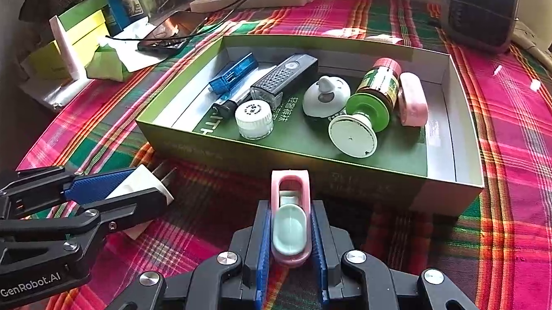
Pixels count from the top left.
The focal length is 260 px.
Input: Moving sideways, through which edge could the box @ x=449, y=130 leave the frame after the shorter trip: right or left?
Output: Right.
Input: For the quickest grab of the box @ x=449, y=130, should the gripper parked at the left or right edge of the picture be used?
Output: Right.
